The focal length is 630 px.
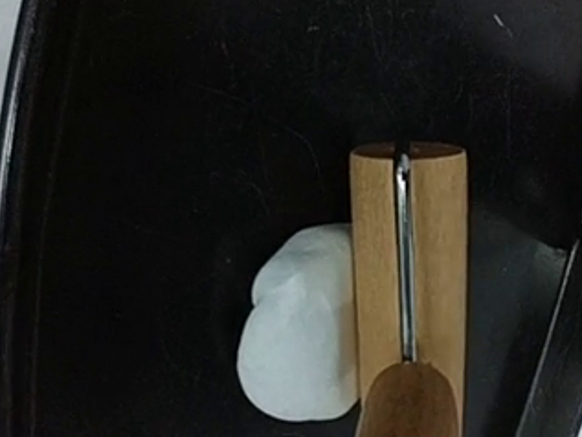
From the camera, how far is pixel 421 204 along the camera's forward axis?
0.496 feet

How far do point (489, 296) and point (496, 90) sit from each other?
78 mm

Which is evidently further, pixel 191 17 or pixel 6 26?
pixel 191 17

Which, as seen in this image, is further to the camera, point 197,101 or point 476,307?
point 476,307

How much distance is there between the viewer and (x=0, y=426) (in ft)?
0.40

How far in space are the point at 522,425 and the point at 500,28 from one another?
17.6cm

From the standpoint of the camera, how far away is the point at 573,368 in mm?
250

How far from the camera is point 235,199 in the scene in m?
0.17

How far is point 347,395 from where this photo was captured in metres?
0.18

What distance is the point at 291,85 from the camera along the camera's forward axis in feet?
0.55

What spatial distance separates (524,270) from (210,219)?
0.14m

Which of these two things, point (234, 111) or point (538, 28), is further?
point (538, 28)

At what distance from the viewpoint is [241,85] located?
161 mm

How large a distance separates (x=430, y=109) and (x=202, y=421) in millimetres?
118

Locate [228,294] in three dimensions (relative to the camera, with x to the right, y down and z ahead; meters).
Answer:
(-0.017, 0.021, 0.173)

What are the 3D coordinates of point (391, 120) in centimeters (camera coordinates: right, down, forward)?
(3.0, -3.0, 18.8)

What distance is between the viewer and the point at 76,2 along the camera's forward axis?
0.441ft
